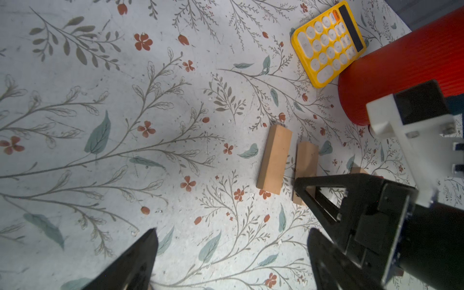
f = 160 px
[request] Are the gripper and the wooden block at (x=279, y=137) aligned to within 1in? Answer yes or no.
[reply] no
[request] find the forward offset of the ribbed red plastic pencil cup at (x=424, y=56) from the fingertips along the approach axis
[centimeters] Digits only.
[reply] 14.1
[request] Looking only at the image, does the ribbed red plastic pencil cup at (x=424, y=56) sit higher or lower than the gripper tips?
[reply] higher
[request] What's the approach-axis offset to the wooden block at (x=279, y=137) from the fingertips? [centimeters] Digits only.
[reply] 11.8
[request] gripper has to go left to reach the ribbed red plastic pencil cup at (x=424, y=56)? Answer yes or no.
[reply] no
